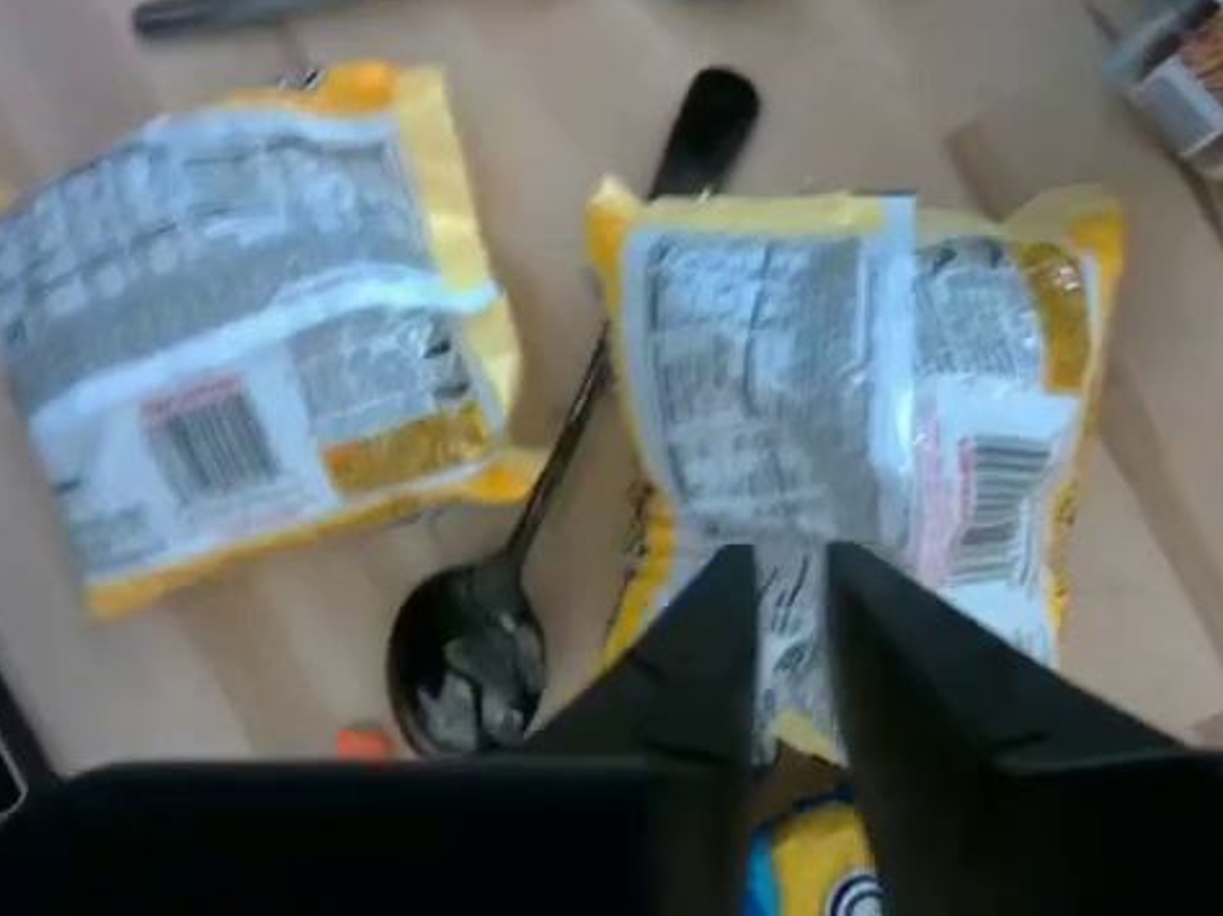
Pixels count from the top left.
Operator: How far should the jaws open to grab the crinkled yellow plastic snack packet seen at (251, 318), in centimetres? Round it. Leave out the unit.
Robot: 12
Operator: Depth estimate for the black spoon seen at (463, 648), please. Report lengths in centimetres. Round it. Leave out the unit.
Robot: 22
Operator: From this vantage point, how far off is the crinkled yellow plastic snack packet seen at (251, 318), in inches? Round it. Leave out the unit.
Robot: 7
